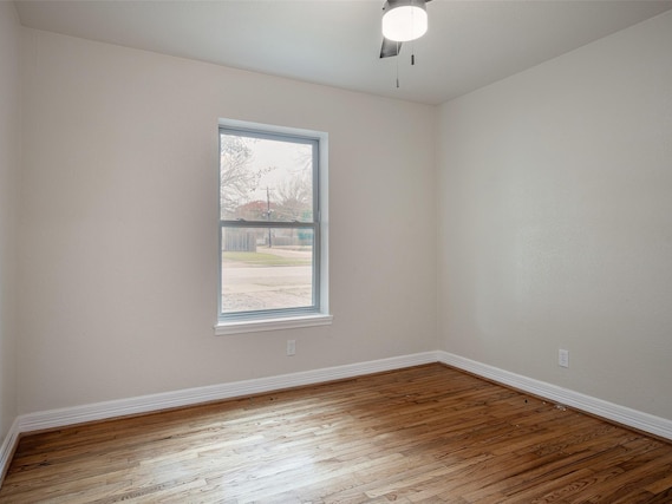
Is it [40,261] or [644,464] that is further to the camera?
[40,261]

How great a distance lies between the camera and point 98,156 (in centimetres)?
282

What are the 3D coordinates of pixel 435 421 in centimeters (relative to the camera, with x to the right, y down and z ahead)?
(68, 116, 282)

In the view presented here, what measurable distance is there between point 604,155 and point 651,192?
41 centimetres

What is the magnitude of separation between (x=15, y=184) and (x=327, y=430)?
2.49 m

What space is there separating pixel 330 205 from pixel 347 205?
0.18m

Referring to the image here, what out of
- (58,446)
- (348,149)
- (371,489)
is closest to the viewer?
(371,489)

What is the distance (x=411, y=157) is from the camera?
413cm

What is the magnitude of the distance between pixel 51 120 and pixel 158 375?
6.21ft

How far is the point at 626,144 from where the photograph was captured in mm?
2745

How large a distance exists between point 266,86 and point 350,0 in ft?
4.04

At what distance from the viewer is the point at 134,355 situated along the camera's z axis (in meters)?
2.92

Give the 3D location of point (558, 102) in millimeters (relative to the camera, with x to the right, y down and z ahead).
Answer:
(1697, -1147, 3149)

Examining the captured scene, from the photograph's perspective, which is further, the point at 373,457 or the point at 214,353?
the point at 214,353

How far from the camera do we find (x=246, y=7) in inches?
95.8

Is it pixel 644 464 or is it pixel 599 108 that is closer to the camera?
pixel 644 464

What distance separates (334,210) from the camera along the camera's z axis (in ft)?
12.2

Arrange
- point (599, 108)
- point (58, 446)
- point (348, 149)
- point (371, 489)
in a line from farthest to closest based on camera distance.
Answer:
point (348, 149) → point (599, 108) → point (58, 446) → point (371, 489)

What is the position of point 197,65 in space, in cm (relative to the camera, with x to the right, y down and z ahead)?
(-105, -142, 312)

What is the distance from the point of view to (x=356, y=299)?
382 centimetres

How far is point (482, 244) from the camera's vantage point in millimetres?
3797

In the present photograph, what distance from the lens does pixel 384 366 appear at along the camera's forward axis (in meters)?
3.95

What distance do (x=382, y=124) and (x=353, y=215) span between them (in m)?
0.94
